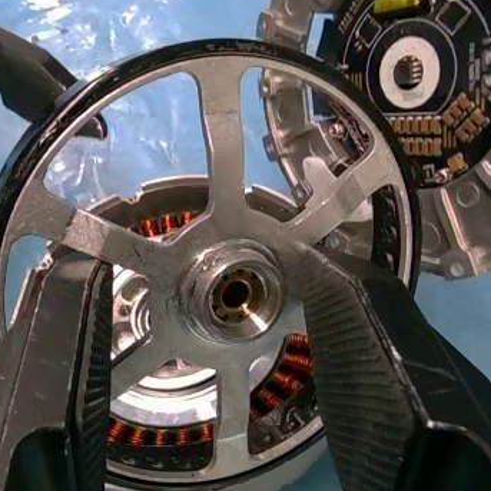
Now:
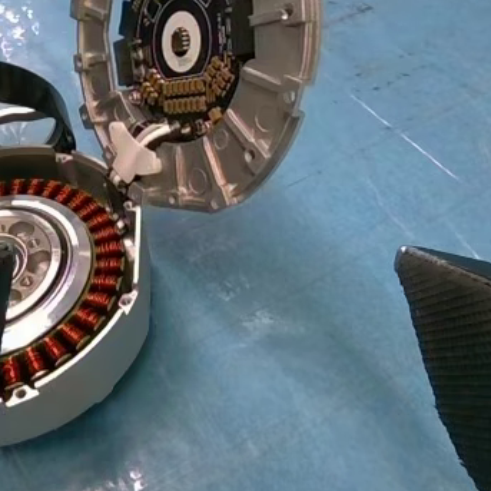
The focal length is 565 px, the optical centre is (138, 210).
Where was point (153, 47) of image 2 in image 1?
[367, 76]
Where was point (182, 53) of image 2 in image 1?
[410, 86]
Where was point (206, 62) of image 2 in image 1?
[447, 99]
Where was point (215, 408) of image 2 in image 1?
hidden
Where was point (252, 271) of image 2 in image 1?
[457, 321]
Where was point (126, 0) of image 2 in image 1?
[329, 19]
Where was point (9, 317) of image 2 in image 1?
[205, 382]
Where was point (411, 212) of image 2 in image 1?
out of view
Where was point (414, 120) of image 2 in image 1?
out of view
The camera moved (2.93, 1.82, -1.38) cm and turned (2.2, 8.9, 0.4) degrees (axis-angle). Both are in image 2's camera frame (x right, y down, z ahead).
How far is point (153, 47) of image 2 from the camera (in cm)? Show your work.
In image 1: (367, 76)
Lens distortion: small
Without the rotation = (367, 76) rotated by (-2.2, -8.9, -0.4) degrees = (268, 103)
Disparity in x = 268 - 153 = 115 px
Pixels from centre = 268 - 138 = 130 px
Depth = (focal length * move right - pixels from centre * move ahead) / disparity = (565 * 2.93 - 130 * (-1.38)) / 115 = (1655.45 - (-179.4)) / 115 = 1834.85 / 115 = 16.0 cm
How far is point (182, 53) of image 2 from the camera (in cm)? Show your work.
In image 1: (410, 86)
Lens distortion: small
Without the rotation = (410, 86) rotated by (-2.2, -8.9, -0.4) degrees = (306, 114)
Disparity in x = 306 - 182 = 124 px
Pixels from centre = 306 - 138 = 168 px
Depth = (focal length * move right - pixels from centre * move ahead) / disparity = (565 * 2.93 - 168 * (-1.38)) / 124 = (1655.45 - (-231.84)) / 124 = 1887.29 / 124 = 15.2 cm
